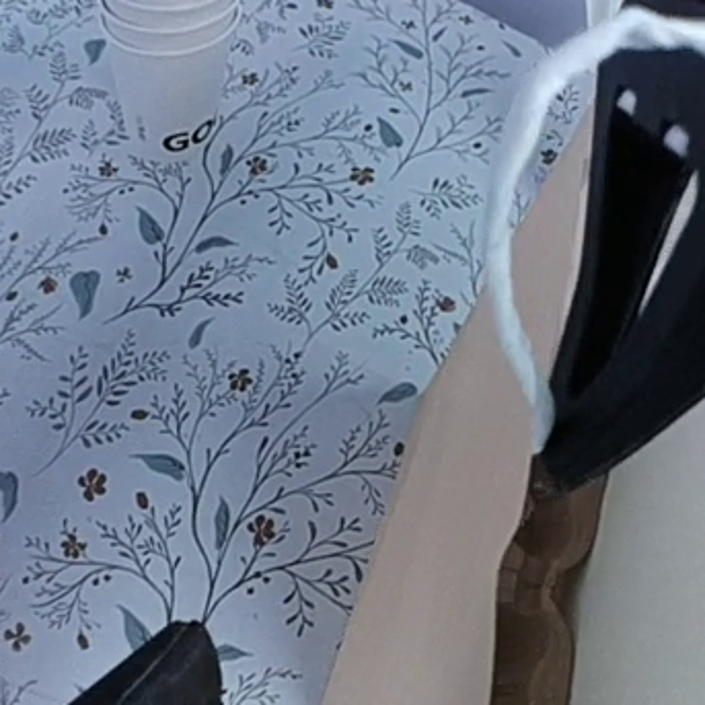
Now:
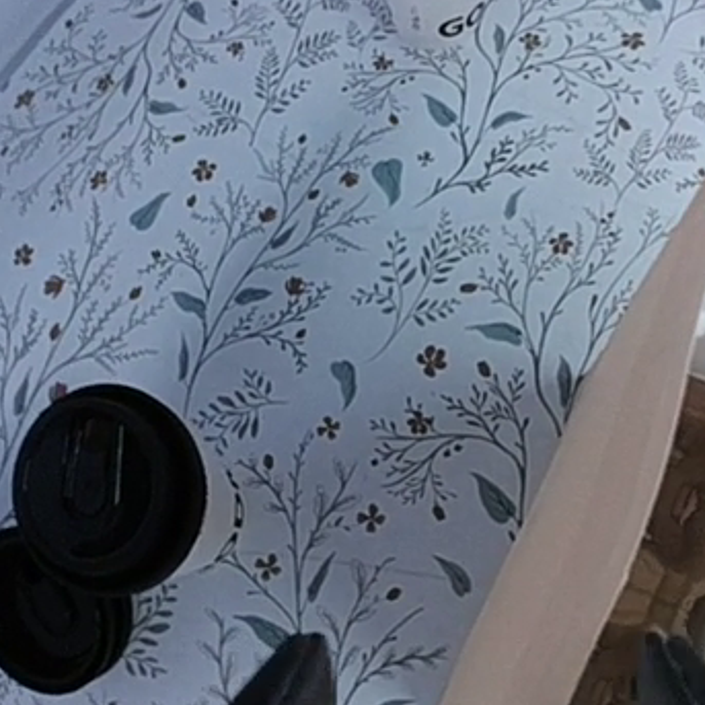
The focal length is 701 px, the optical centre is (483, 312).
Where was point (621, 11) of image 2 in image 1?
[358, 144]
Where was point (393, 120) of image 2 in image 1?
[102, 230]
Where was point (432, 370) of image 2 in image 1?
[91, 495]
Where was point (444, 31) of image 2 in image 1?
[169, 145]
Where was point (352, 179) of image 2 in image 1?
[50, 286]
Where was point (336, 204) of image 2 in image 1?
[30, 309]
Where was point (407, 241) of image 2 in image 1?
[89, 358]
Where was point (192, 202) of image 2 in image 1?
out of view
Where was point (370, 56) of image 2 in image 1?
[98, 160]
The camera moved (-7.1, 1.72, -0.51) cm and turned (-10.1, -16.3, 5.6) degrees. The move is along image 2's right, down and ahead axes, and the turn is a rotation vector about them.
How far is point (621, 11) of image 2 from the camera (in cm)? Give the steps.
In image 1: (358, 144)
Lens distortion: too large to triangulate
Estimated depth ≈ 48.9 cm
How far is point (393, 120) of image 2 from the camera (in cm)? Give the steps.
In image 1: (102, 230)
Lens distortion: too large to triangulate
Estimated depth ≈ 44.6 cm
